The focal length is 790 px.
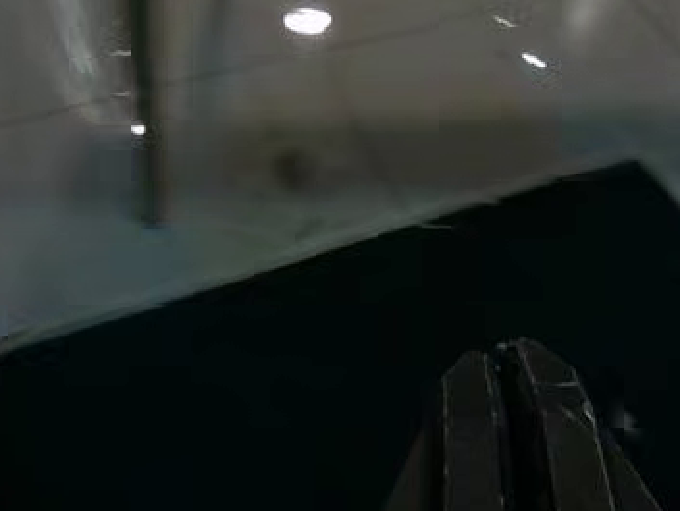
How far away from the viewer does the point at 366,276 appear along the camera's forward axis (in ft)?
3.305

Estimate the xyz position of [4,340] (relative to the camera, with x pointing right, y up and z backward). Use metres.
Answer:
(-0.382, -0.098, -0.997)

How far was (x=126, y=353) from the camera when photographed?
96.6 cm

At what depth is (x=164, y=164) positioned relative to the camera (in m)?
1.168

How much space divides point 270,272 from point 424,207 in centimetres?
22.2

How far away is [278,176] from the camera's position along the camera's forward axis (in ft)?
3.728

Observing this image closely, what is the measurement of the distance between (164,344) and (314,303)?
0.178m

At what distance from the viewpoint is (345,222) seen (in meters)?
1.070

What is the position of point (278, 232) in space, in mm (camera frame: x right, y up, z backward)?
(-76, 30, -1067)

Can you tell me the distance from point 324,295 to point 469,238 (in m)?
0.202

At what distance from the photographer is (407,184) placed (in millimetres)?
1110

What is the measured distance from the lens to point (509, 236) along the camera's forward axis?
103.4 cm

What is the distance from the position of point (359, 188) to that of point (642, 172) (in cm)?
39.5

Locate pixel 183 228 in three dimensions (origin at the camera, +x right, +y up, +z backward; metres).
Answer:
(-0.197, 0.035, -1.086)

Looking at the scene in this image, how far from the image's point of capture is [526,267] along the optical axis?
3.269 ft

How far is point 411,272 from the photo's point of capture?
3.301 feet
